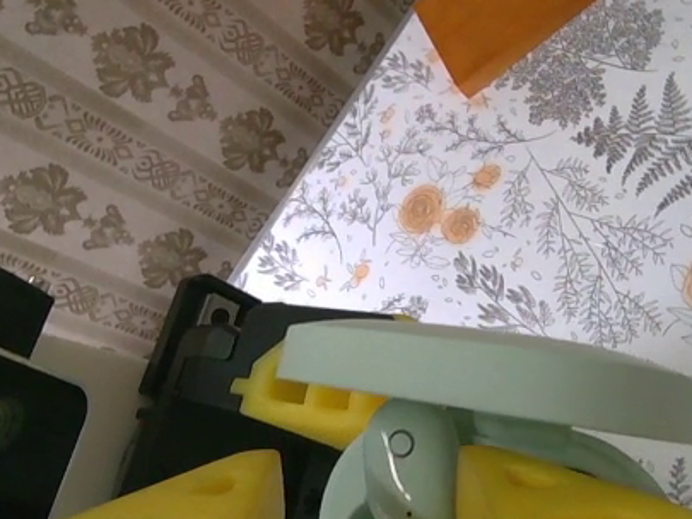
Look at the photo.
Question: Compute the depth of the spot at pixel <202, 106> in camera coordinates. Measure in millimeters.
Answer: It's 611 millimeters away.

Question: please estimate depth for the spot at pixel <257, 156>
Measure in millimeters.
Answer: Looks like 664 millimeters.

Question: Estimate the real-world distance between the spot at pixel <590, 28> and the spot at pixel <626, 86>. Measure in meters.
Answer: ~0.062 meters

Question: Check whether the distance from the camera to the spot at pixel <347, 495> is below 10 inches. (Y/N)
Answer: Y.

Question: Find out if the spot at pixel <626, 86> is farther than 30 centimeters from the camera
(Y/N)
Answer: Y.

